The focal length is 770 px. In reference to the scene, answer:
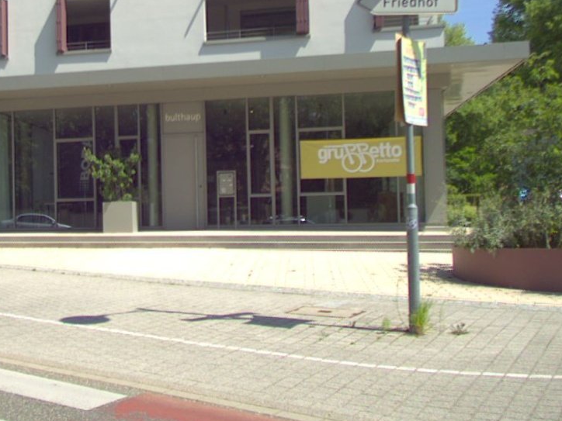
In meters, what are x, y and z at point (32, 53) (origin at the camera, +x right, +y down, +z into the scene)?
(-7.11, -4.41, 21.39)

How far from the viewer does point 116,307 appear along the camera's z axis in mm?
9656

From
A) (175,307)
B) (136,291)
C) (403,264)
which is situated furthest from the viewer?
(403,264)

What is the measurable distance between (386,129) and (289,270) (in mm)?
7841

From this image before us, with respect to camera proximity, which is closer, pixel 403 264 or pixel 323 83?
pixel 403 264

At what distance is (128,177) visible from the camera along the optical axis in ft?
65.9

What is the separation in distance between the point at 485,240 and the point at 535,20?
2465cm

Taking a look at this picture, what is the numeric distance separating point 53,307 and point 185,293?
2.20 m

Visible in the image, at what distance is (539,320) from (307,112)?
1652 centimetres

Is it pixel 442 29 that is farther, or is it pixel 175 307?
pixel 442 29

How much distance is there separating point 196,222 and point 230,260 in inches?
221

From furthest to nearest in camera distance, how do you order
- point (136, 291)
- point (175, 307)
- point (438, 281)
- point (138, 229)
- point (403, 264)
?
point (138, 229)
point (403, 264)
point (438, 281)
point (136, 291)
point (175, 307)

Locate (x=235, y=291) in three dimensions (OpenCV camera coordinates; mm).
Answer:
(-697, 1170, 11712)

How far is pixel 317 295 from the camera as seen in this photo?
1124 centimetres

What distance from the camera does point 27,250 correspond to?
704 inches

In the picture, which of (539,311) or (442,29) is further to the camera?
(442,29)

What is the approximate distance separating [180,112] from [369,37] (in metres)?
5.28

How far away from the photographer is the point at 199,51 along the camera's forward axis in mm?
21290

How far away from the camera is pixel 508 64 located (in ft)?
67.1

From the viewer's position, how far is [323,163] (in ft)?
69.6

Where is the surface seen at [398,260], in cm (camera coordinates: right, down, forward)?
(217, 93, 1604)

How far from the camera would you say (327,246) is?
58.2 ft

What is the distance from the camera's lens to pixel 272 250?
1766 cm
